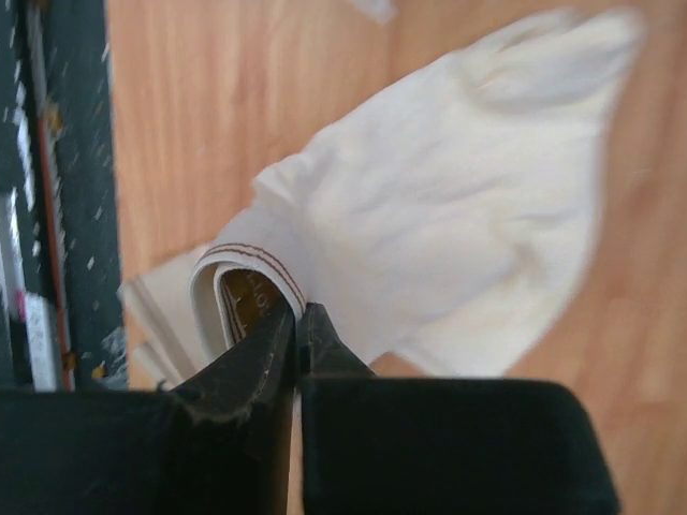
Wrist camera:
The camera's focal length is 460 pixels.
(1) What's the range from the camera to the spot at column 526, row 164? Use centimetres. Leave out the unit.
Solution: 22.3
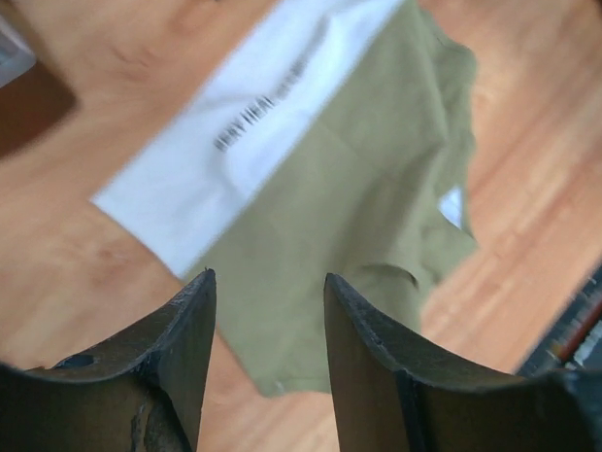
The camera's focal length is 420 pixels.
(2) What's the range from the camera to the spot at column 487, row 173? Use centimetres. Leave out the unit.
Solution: 34.3
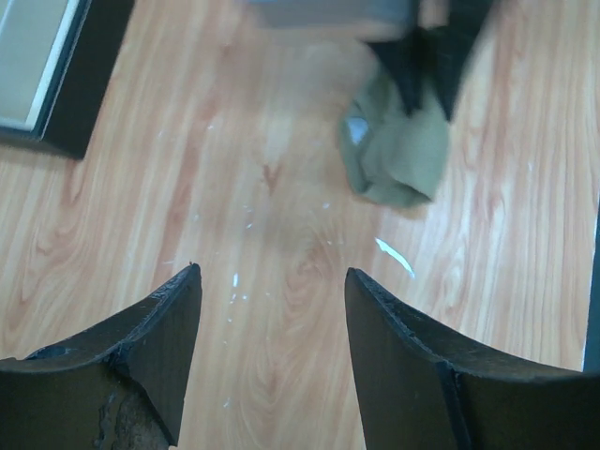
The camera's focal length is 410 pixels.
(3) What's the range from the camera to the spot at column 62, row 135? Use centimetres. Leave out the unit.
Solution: 28.7
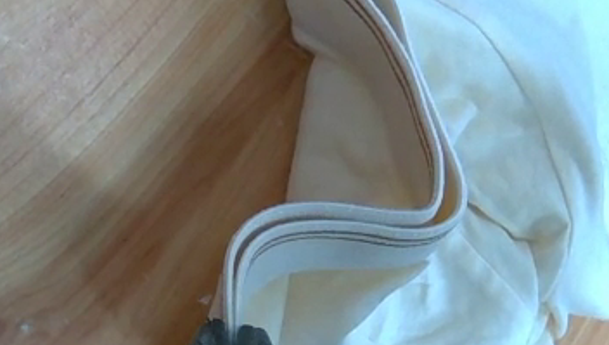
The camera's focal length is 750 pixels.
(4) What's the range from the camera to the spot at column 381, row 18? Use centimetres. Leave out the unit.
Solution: 18.8
